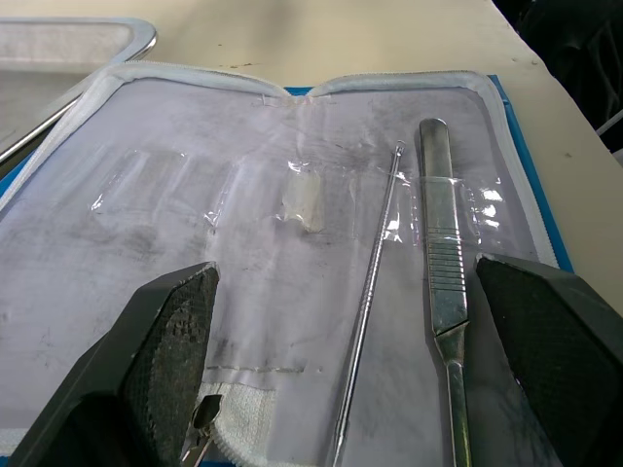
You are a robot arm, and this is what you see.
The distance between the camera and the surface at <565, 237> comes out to 11 centimeters.
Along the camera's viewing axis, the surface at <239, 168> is 14 centimeters out.
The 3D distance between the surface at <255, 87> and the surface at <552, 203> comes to 13 centimeters.
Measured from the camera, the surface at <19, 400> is 8 centimeters away.
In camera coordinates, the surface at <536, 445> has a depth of 7 centimeters.
